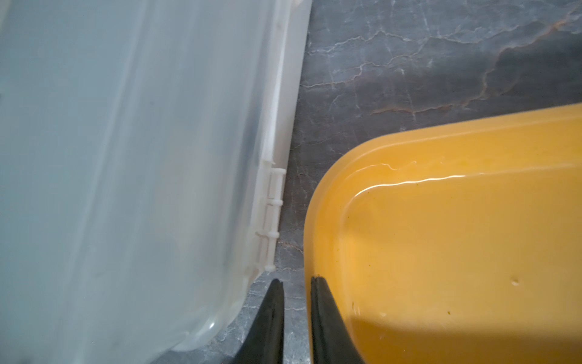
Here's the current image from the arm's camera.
Should you shift left or right to be lined up with the yellow tub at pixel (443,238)? Right, no doubt.
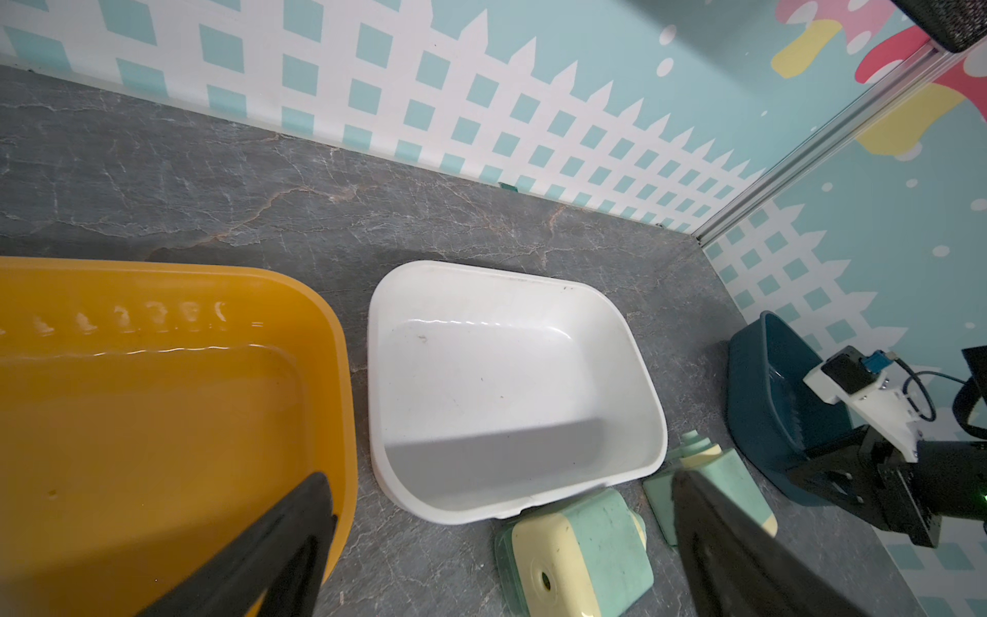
Should you shift left or right to be lined up with the yellow tub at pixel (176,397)? Left, no doubt.
